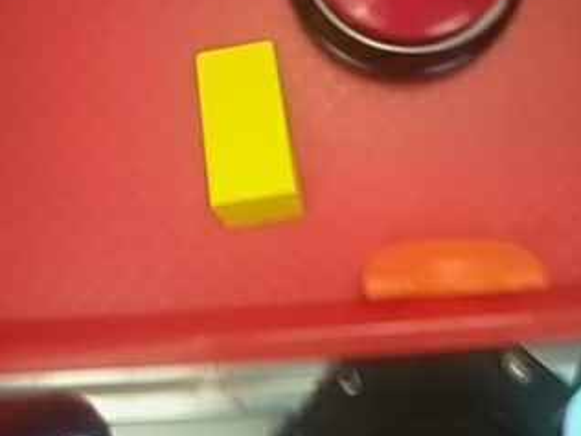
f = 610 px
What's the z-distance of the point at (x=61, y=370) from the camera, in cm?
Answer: ~22.3 centimeters
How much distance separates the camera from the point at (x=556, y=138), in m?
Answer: ~0.218 meters
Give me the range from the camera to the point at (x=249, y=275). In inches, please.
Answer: ~9.0 inches
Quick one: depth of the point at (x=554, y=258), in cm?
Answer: ~21.8 centimeters
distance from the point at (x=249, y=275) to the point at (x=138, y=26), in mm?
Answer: ~103 millimeters
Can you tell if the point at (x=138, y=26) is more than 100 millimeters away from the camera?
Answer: yes
